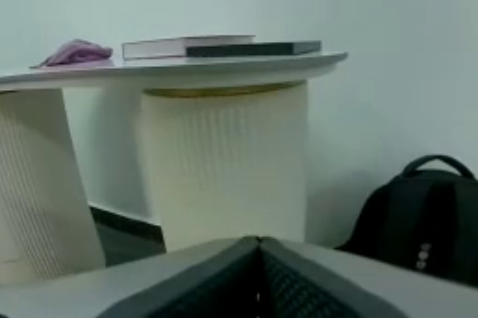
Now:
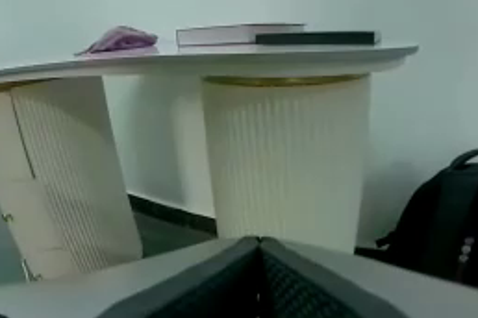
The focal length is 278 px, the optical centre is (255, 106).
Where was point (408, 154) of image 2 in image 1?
[361, 161]
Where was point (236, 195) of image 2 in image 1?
[180, 205]
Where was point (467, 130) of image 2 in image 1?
[420, 136]
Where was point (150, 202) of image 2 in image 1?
[112, 214]
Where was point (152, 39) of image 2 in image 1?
[107, 52]
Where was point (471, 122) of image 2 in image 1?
[425, 129]
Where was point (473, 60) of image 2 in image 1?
[424, 67]
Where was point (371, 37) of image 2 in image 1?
[293, 49]
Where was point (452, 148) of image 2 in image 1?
[404, 155]
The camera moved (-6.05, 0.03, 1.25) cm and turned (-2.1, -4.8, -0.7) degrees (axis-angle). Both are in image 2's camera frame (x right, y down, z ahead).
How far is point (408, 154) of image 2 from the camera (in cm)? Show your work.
In image 1: (361, 161)
Lens distortion: too large to triangulate
Estimated depth ≈ 70.9 cm
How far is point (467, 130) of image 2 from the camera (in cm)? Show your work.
In image 1: (420, 136)
Lens distortion: too large to triangulate
Estimated depth ≈ 63.4 cm
